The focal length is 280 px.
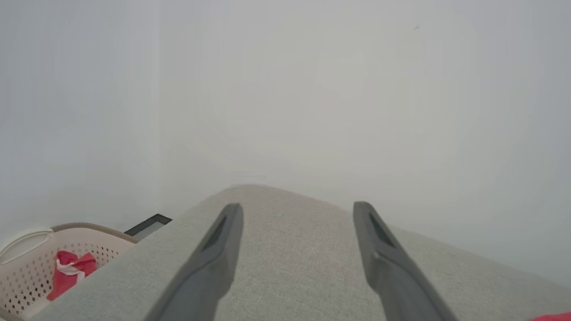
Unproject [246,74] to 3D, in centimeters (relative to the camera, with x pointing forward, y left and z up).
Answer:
(64.5, 8.8, 19.6)

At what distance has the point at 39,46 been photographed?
490 millimetres

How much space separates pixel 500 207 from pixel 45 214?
0.952m

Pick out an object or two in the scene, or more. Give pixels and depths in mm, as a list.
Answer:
- basket [14,286]: 542 mm

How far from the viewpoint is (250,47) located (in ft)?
2.029

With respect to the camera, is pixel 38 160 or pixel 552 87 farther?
pixel 38 160

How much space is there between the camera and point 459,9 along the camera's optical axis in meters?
0.457

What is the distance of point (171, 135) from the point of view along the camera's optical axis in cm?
80.2

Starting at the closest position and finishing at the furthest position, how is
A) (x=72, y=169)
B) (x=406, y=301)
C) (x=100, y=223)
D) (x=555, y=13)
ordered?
(x=406, y=301) → (x=555, y=13) → (x=72, y=169) → (x=100, y=223)

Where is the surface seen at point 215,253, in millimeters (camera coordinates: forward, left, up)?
(78, 19, -26)

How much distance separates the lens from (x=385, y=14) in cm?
50.0

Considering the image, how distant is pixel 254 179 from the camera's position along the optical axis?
2.424 ft

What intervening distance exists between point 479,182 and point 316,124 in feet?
1.179

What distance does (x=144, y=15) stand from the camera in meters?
0.658

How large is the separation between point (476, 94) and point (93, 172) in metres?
0.839

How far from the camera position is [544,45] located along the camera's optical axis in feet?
1.415

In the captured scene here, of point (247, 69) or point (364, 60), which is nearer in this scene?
point (364, 60)

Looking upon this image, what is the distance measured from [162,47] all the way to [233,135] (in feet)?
0.915
